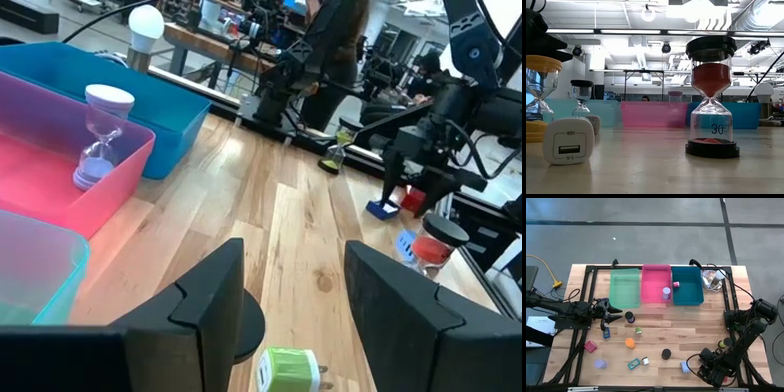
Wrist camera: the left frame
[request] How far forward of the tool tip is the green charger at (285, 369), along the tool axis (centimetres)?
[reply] Around 8.8 centimetres forward.
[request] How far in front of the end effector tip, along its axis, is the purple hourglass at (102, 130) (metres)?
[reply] 0.254 metres.
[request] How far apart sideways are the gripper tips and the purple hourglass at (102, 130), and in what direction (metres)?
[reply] That's 0.168 metres to the left.
